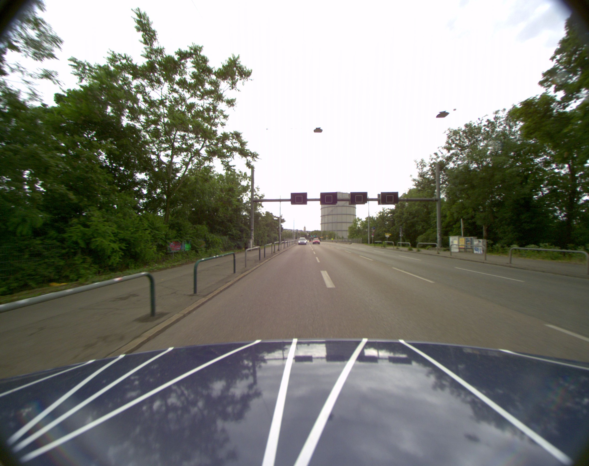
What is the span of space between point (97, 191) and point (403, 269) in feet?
45.0

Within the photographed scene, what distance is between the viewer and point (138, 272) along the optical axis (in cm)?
917

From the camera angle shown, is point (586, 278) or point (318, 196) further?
point (318, 196)

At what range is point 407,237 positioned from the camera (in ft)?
139

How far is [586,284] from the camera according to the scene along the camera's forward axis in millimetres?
7378

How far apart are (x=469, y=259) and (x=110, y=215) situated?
20223mm

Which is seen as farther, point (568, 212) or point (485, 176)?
point (568, 212)

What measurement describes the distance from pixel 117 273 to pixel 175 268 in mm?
2143

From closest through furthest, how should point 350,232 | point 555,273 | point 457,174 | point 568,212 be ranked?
point 555,273 → point 457,174 → point 568,212 → point 350,232

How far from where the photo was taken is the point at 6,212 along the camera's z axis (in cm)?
579

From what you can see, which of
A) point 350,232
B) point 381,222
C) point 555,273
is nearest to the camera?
point 555,273

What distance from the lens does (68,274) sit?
6856 mm

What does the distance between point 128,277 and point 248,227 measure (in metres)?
19.8

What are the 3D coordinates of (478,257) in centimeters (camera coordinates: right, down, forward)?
(1343, 160, 1520)

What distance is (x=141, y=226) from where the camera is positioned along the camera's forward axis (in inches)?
363

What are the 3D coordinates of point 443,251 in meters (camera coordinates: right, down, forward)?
(14.70, 1.59, 20.54)

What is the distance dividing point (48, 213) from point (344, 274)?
36.5 feet

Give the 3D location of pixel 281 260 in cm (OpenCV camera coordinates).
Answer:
(-96, 171, 1408)

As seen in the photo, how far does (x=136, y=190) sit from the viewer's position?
41.9ft

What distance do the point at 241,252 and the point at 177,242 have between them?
7.36 metres

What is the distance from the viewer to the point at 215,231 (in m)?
19.5

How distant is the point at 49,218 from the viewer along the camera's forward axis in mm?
7230

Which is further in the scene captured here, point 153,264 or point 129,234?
point 153,264
